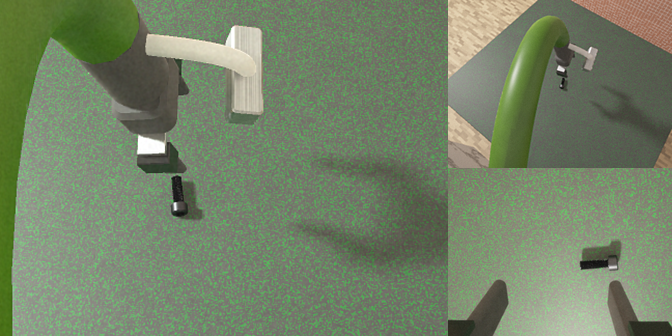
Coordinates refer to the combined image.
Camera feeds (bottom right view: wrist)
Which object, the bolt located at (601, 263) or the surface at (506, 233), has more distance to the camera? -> the surface at (506, 233)
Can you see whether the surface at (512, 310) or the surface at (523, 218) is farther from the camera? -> the surface at (512, 310)
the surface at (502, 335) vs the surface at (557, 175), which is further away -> the surface at (502, 335)
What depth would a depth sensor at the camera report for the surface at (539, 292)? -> 26.8 centimeters
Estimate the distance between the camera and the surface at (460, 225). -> 27.2 centimeters
